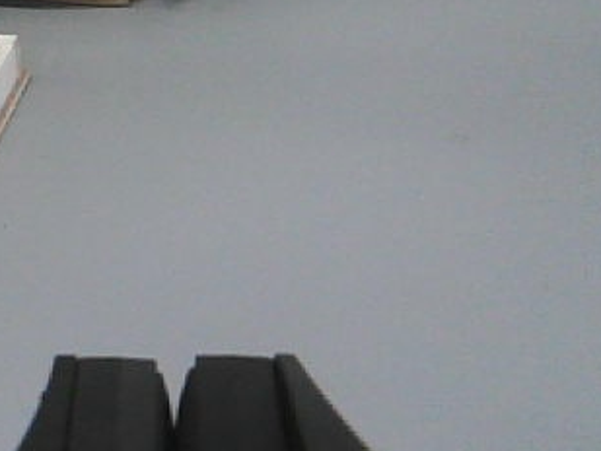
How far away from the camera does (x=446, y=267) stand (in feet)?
4.79

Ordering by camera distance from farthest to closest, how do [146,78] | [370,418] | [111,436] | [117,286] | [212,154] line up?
1. [146,78]
2. [212,154]
3. [117,286]
4. [370,418]
5. [111,436]

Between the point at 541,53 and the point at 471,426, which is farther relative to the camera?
the point at 541,53

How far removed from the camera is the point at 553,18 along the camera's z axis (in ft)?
6.76

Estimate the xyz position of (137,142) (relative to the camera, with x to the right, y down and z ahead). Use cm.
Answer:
(-28.4, -14.4, 165.2)

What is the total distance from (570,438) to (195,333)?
0.49m

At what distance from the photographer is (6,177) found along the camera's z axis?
155.6 cm

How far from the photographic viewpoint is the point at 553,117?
1.78m

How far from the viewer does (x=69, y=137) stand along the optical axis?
1.66 m

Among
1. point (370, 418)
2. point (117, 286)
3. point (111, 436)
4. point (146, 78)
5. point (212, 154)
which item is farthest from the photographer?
point (146, 78)

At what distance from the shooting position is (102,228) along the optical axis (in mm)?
1475

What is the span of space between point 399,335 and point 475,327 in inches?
4.16

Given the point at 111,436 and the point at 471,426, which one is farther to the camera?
the point at 471,426

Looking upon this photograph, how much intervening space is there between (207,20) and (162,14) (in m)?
0.10

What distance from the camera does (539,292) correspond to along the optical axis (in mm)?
1431

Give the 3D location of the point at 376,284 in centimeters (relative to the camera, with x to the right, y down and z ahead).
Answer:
(10.8, 8.5, 142.2)

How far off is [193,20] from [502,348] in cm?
100.9

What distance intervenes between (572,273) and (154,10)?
40.96 inches

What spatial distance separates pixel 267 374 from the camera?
138 mm

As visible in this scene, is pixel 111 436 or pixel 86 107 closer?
pixel 111 436

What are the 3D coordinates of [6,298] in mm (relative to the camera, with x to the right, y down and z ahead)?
(-420, 107, 1346)

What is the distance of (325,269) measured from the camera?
56.68 inches

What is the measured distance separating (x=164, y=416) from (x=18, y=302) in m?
1.28
